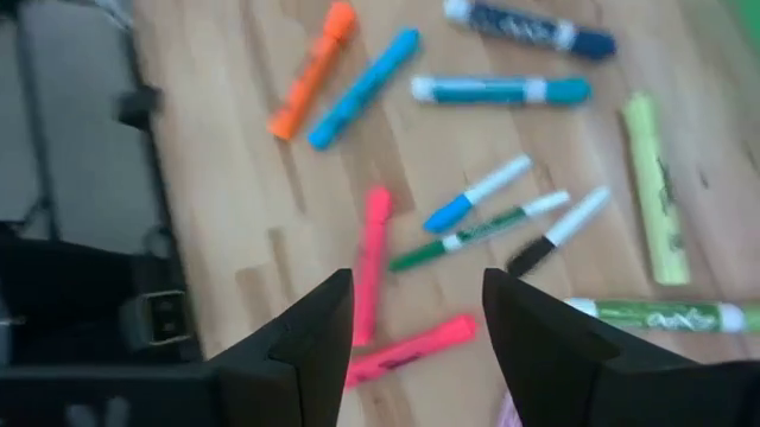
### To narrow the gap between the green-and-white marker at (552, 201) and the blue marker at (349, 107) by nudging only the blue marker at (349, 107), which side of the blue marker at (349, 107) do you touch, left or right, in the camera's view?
Left

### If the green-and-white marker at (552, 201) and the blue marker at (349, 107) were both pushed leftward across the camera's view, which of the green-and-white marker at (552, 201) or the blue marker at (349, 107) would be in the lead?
The blue marker

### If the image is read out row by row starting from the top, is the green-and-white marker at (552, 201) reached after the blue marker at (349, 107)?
Yes

